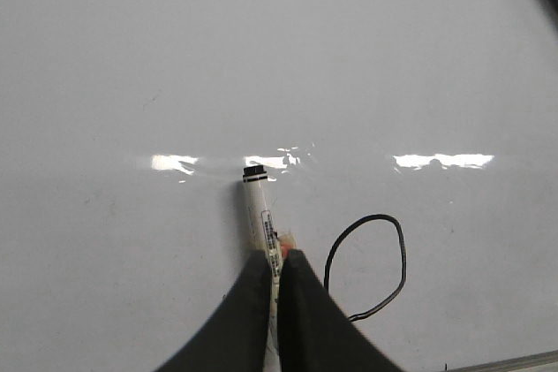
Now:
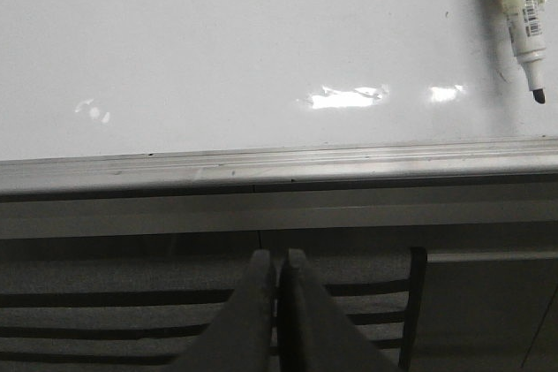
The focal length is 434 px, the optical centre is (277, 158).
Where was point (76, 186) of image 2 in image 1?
out of view
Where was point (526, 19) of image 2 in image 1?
hidden
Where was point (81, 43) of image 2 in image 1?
out of view
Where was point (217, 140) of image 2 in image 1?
out of view
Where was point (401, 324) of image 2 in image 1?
out of view
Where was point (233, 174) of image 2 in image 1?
out of view
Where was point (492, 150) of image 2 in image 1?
out of view
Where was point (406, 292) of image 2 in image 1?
out of view
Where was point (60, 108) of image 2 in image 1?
out of view
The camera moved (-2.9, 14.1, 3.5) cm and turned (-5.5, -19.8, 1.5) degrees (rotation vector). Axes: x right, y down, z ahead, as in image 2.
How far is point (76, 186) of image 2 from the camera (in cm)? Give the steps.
Match in image 1: out of view, so can't triangulate
Depth by eye ≈ 25.8 cm
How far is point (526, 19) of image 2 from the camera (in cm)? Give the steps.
Match in image 1: hidden, so can't triangulate
Depth by eye ≈ 22.3 cm
